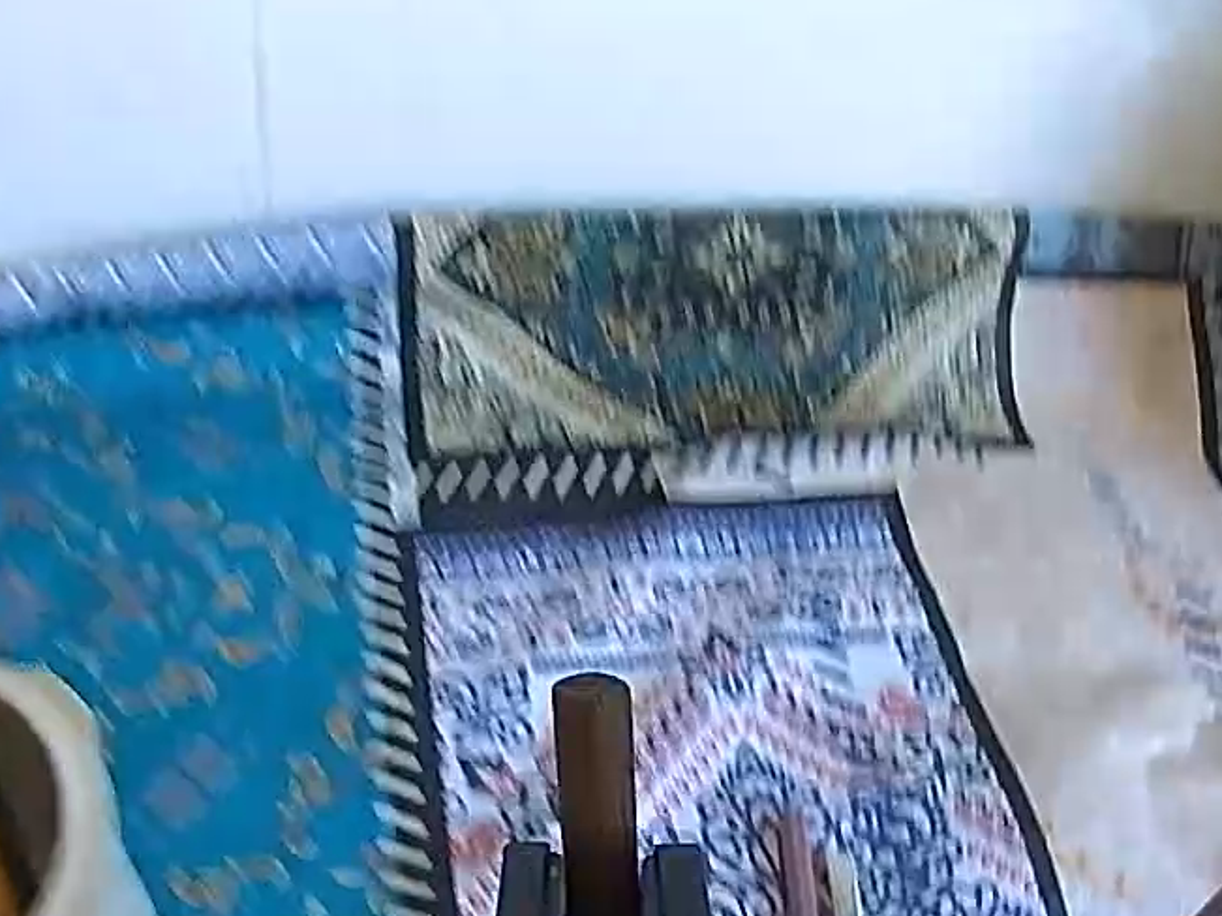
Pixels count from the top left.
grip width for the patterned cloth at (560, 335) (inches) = 3.3
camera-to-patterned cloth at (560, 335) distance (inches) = 16.7
